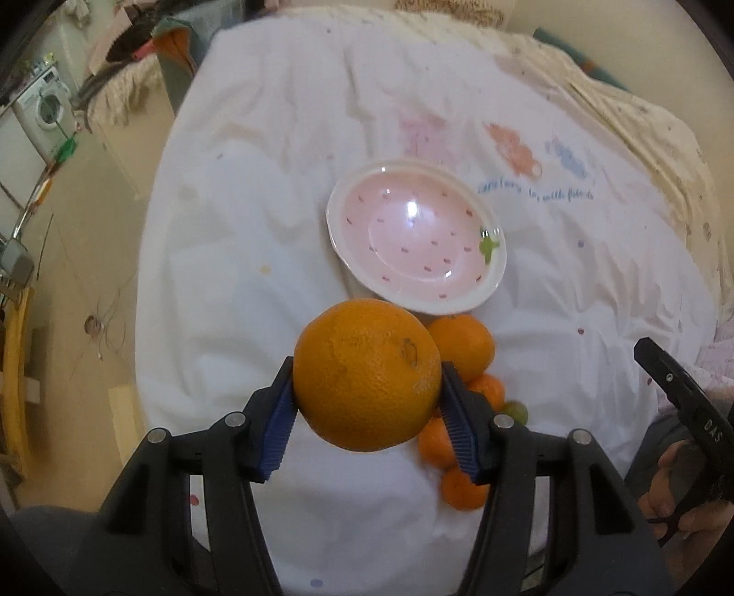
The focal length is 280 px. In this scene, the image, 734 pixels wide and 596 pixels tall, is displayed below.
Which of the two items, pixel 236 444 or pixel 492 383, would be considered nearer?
pixel 236 444

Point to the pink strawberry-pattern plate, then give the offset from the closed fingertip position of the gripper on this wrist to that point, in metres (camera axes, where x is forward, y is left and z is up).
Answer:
(414, 236), offset (0.182, -0.052, 0.100)

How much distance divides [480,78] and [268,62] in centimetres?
50.1

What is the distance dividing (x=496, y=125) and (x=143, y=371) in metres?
0.648

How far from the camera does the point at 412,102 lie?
413 mm

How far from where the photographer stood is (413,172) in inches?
12.80

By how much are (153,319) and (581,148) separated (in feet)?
2.800

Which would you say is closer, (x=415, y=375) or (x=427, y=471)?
(x=415, y=375)

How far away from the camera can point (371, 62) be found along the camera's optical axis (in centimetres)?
43.4

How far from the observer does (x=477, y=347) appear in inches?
8.49

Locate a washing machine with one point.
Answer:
(46, 108)

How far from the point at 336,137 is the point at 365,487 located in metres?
0.398

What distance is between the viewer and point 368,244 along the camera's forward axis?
0.292 meters

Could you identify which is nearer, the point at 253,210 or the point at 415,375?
the point at 415,375

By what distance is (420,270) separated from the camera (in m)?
0.294

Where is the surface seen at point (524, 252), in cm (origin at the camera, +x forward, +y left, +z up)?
(31.7, -19.6, 5.3)

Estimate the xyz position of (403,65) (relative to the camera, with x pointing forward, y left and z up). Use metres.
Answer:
(0.473, -0.077, 0.510)

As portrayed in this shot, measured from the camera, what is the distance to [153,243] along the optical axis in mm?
255

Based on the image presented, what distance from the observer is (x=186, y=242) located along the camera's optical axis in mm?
248
